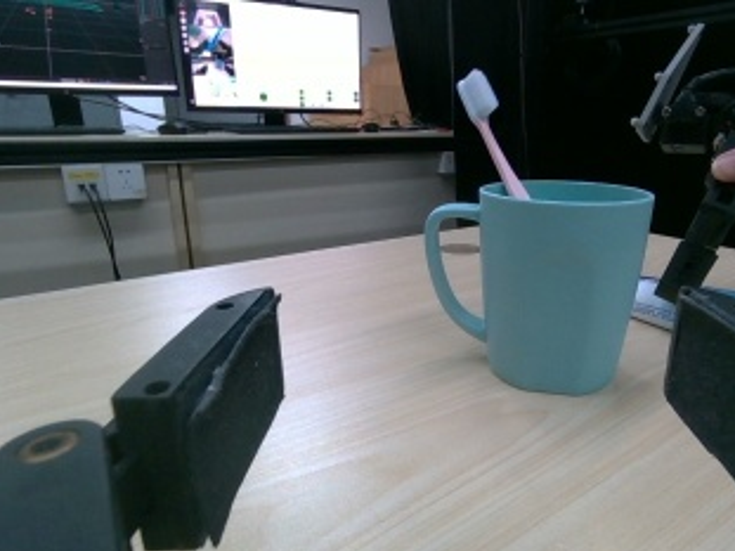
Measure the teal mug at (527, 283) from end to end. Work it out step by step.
Physical span ≈ 12.0 cm
Edge pixels: (511, 384), (545, 181)
Apparent span = √((545 − 511)² + (384 − 181)²) = 206 px
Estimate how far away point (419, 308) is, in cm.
38.6
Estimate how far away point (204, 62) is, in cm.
158.7
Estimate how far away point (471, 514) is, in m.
0.185
